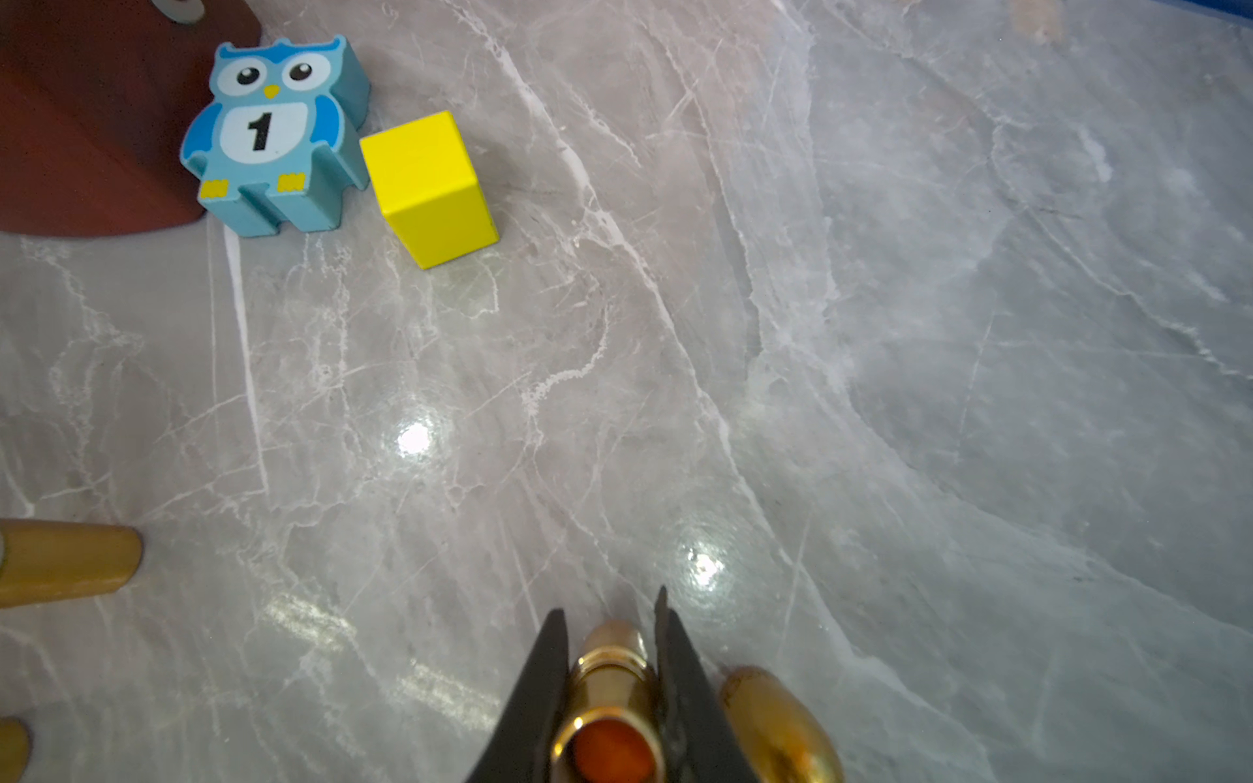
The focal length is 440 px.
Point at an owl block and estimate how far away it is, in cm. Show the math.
Position in the image: (271, 142)
Opposite edges: (183, 141), (356, 133)
Size in pixels = sqrt((356 - 183)^2 + (141 - 133)^2) = 173 px
Actual size: about 5.7 cm
Depth = focal length * actual size / size in pixels = 440 * 5.7 / 173 = 14.5 cm
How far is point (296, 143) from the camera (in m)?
0.152
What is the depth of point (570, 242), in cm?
16.1
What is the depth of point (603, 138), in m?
0.176
